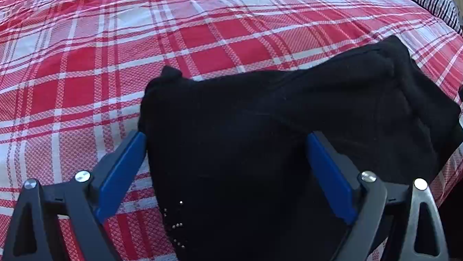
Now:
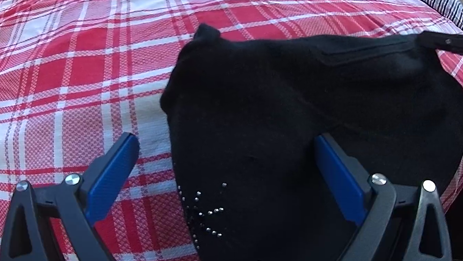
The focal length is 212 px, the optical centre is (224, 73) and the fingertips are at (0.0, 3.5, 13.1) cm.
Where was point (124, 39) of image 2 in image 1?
[112, 58]
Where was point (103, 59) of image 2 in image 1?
[93, 80]
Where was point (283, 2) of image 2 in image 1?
[268, 13]
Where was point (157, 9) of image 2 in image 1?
[143, 26]
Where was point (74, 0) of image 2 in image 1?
[64, 17]
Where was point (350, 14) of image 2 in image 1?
[336, 22]
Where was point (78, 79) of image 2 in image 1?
[70, 101]
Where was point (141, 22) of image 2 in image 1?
[128, 40]
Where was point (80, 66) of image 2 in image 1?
[72, 88]
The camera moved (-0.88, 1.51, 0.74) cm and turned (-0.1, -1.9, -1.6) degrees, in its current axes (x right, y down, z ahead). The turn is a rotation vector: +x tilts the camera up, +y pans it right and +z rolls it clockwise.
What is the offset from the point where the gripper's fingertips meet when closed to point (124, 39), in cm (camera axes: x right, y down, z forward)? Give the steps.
In image 1: (112, 58)
Lens distortion: too large to triangulate
Estimated depth ≈ 18.5 cm
Right of the camera ≈ -9.6 cm
Down from the camera ≈ -3.3 cm
Offset = (right, down, depth) - fingertips = (-9.6, -3.3, 18.5) - (0.0, 3.5, 13.1) = (-9.6, -6.8, 5.4) cm
Is that point where the fingertips would close? no
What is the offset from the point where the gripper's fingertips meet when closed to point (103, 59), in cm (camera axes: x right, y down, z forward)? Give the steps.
In image 1: (93, 80)
Lens distortion: too large to triangulate
Estimated depth ≈ 16.5 cm
Right of the camera ≈ -10.7 cm
Down from the camera ≈ -1.3 cm
Offset = (right, down, depth) - fingertips = (-10.7, -1.3, 16.5) - (0.0, 3.5, 13.1) = (-10.7, -4.8, 3.4) cm
Is that point where the fingertips would close? no
